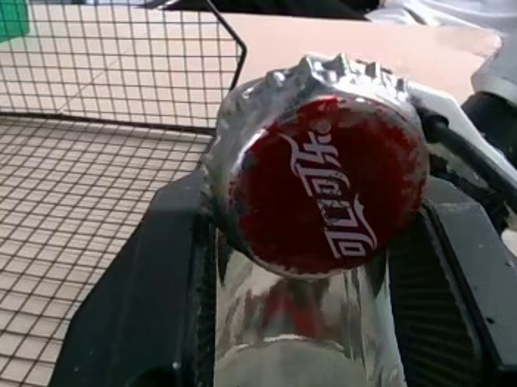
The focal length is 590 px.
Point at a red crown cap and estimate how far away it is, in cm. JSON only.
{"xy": [321, 177], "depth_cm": 7.1}
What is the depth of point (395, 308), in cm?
8.4
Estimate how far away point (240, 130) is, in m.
0.073
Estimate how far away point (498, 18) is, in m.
0.903
